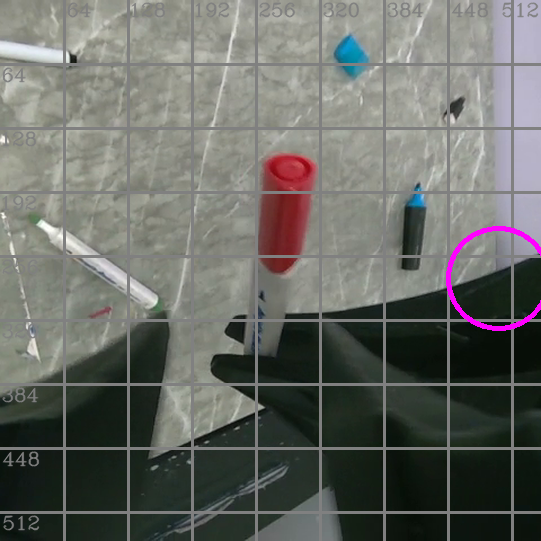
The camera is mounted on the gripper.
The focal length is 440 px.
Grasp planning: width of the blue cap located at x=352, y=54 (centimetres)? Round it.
Approximately 3 cm.
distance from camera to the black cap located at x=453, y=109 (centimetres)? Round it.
Approximately 53 cm.
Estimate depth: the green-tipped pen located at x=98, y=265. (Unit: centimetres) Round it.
Approximately 32 cm.
